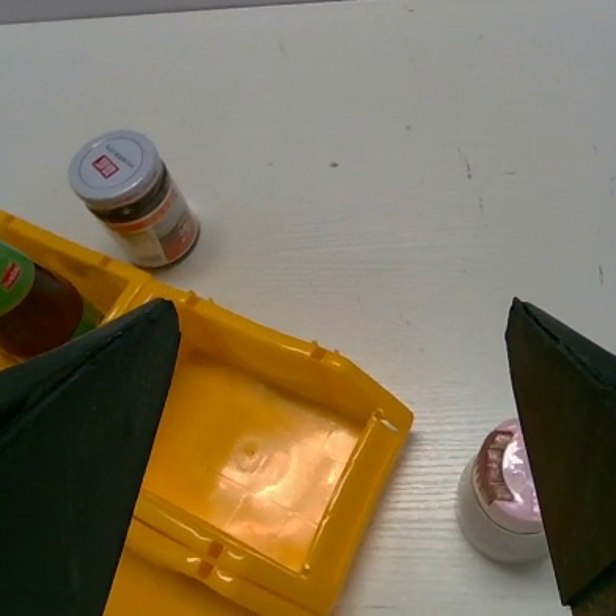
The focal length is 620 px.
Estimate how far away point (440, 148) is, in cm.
52.0
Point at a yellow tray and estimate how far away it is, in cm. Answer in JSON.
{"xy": [280, 442], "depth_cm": 40.1}
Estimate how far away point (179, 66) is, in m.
0.607
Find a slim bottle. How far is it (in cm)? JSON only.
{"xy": [25, 308], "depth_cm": 33.3}
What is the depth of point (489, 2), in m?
0.612
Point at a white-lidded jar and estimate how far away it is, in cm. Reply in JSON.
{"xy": [497, 497], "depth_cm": 27.3}
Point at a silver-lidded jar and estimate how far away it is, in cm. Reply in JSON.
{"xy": [120, 176], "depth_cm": 41.2}
